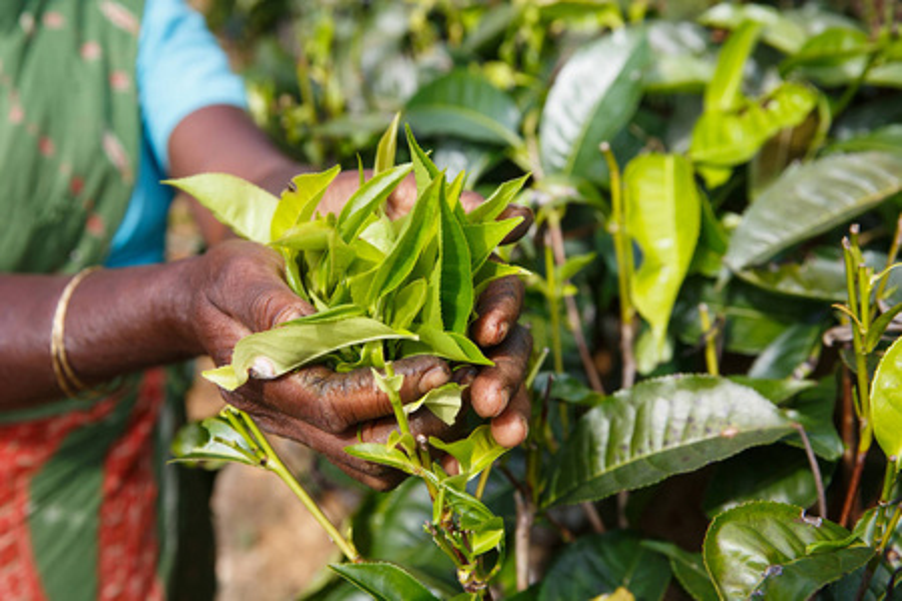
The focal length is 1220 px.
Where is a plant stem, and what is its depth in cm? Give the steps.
Pixel: (622, 269)
Edge pixels: (610, 145), (630, 387)
Size in the image = √((630 − 610)² + (387 − 145)²) = 243 px
True size ≈ 13.1 cm
Distance from the camera = focal length × true size / size in the image = 1220 × 13.1 / 243 = 65.8 cm
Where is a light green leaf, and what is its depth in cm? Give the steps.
Pixel: (660, 435)
Edge pixels: (552, 471), (768, 401)
Size in the image = √((768 − 552)² + (471 − 401)²) = 227 px
True size ≈ 10.7 cm
Distance from the camera = focal length × true size / size in the image = 1220 × 10.7 / 227 = 57.5 cm
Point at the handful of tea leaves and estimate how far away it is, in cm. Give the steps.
Pixel: (363, 267)
Edge pixels: (171, 183), (516, 267)
Size in the image = √((516 − 171)² + (267 − 183)²) = 355 px
True size ≈ 14.2 cm
Distance from the camera = focal length × true size / size in the image = 1220 × 14.2 / 355 = 48.8 cm
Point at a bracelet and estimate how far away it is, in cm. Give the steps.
Pixel: (61, 339)
Edge pixels: (63, 391), (73, 277)
Size in the image = √((73 − 63)² + (391 − 277)²) = 114 px
True size ≈ 6.3 cm
Distance from the camera = focal length × true size / size in the image = 1220 × 6.3 / 114 = 67.4 cm
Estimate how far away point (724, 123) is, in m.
0.70
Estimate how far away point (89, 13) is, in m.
0.83
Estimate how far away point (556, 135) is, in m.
0.73
